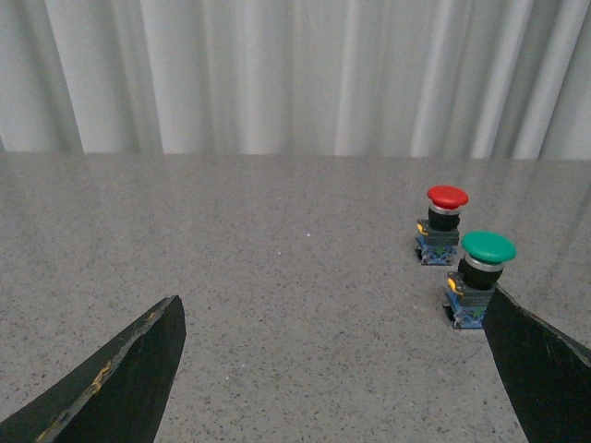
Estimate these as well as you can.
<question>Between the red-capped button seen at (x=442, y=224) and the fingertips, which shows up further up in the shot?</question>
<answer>The red-capped button seen at (x=442, y=224) is further up in the shot.</answer>
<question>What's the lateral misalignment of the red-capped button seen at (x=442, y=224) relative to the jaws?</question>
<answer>Approximately 136mm right.</answer>
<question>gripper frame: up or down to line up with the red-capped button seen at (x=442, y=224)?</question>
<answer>You'd move down.</answer>
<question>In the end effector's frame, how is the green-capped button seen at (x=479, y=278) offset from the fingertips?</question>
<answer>Shift 132mm right, 104mm down and 144mm forward.</answer>
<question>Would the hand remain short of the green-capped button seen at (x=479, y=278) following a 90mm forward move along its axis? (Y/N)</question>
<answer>Y</answer>
